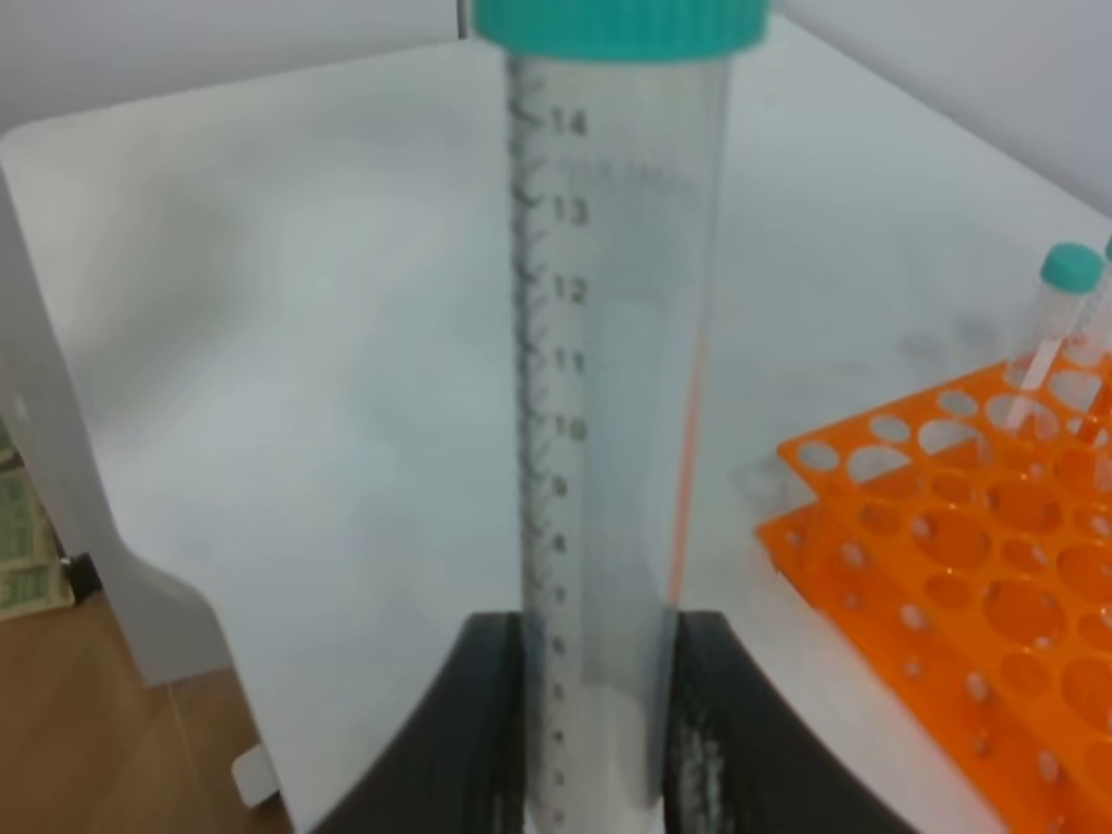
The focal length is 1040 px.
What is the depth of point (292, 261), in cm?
58.4
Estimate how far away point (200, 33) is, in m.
0.72
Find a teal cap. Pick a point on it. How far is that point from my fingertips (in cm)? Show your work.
Where the fingertips would meet: at (593, 692), depth: about 12.0 cm
Teal cap: at (1071, 268), depth: about 40.8 cm
Forward = object depth - fingertip depth = 40.8 - 12.0 = 28.8 cm
Right of the fingertips: about 19.5 cm
Down from the fingertips: about -9.1 cm
Straight-line distance = sqrt(forward^2 + right^2 + down^2) = sqrt(28.8^2 + 19.5^2 + (-9.1)^2) = 36.0 cm
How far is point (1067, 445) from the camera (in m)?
0.43
